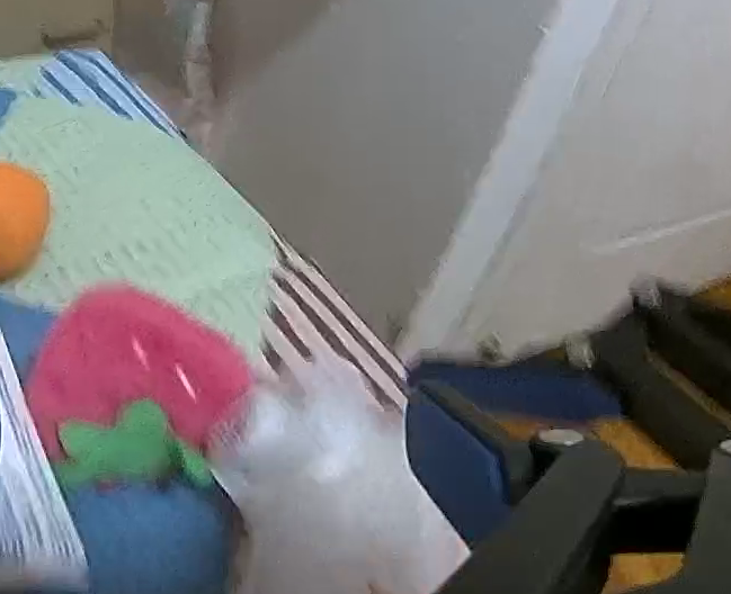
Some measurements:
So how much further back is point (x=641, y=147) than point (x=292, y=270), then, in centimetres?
67.7

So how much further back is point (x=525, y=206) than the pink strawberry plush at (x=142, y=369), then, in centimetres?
73.5

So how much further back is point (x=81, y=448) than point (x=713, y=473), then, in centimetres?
11.5

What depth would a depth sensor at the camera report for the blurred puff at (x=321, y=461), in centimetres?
21.0

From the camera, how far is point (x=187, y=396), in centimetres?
21.3

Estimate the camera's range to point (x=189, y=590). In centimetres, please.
22.0

